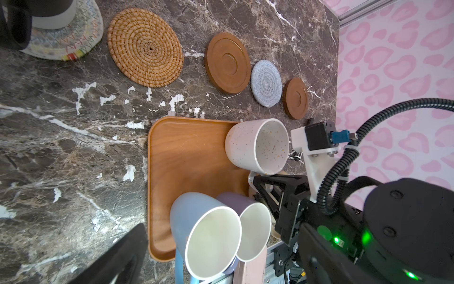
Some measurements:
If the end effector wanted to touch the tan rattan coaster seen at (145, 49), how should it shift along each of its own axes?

11.4 cm left, 9.6 cm up and 21.1 cm forward

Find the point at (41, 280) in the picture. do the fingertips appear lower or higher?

higher

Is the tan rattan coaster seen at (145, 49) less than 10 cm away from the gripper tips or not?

no

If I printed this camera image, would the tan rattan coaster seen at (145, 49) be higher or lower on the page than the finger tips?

higher

